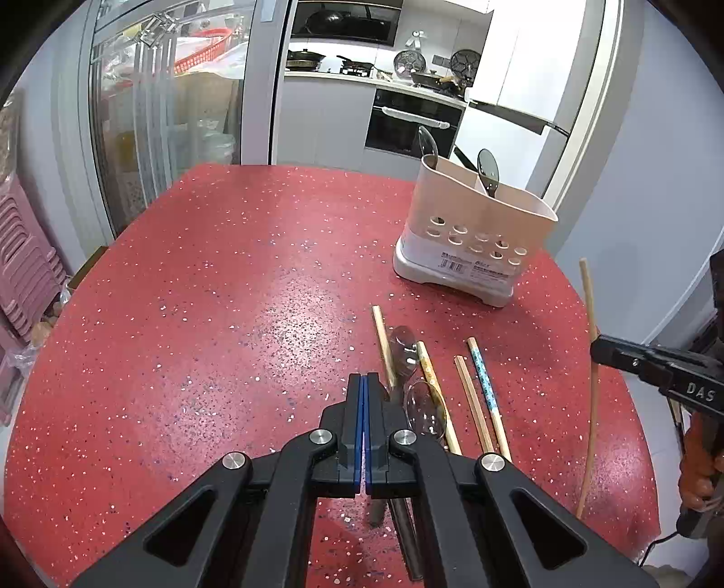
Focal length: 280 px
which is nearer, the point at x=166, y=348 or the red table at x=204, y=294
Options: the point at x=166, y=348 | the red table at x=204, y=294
the point at x=166, y=348
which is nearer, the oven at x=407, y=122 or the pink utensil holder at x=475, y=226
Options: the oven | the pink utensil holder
the pink utensil holder
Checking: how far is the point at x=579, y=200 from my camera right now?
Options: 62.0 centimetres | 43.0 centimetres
43.0 centimetres
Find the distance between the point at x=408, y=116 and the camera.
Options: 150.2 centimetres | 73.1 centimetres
150.2 centimetres
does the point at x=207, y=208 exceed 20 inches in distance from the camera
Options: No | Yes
No
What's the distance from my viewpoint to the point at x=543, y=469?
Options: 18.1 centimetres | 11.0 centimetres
18.1 centimetres
